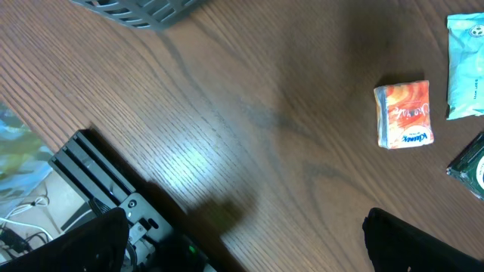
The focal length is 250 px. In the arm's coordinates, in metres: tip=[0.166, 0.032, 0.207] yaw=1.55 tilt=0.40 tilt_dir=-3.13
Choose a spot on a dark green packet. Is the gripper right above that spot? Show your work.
Dark green packet: at (466, 166)
Where the gripper would land: (245, 154)
Gap right in the image ~ 0.261 m
Gap up in the image ~ -0.009 m
Image right, in the arm's axes = (cos(yaw), sin(yaw)) = (cos(1.55), sin(1.55)) = (0.021, 1.000)
Image up, in the arm's axes = (-sin(yaw), cos(yaw)) = (-1.000, 0.021)
Move = gap right * image right + gap up * image up = 0.261 * (0.021, 1.000) + (-0.009) * (-1.000, 0.021) = (0.014, 0.261) m
New position = tip + move = (0.166, 0.032) + (0.014, 0.261) = (0.180, 0.293) m
Distance to move = sqrt(0.014**2 + 0.261**2) = 0.261 m
Lined up (within 0.02 m)? 0.261 >= 0.02, so no
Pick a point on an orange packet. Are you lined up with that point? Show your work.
Orange packet: at (402, 98)
Where the gripper would land: (245, 154)
Gap right in the image ~ 0.174 m
Gap up in the image ~ 0.069 m
Image right, in the arm's axes = (cos(yaw), sin(yaw)) = (cos(1.55), sin(1.55)) = (0.021, 1.000)
Image up, in the arm's axes = (-sin(yaw), cos(yaw)) = (-1.000, 0.021)
Move = gap right * image right + gap up * image up = 0.174 * (0.021, 1.000) + 0.069 * (-1.000, 0.021) = (-0.065, 0.175) m
New position = tip + move = (0.166, 0.032) + (-0.065, 0.175) = (0.101, 0.207) m
Distance to move = sqrt((-0.065)**2 + 0.175**2) = 0.187 m
Lined up (within 0.02 m)? 0.187 >= 0.02, so no
